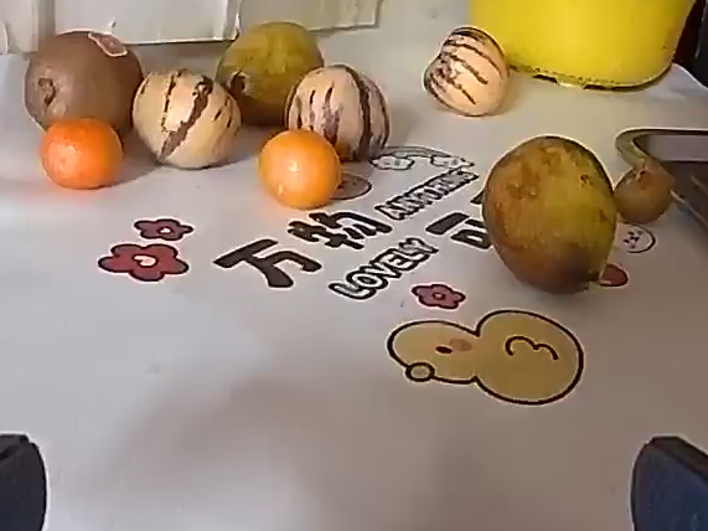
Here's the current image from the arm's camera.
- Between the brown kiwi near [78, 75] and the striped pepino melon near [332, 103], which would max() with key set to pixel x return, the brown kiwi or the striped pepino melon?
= the striped pepino melon
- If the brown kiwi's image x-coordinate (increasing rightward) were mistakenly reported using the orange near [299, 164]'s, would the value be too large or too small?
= too large
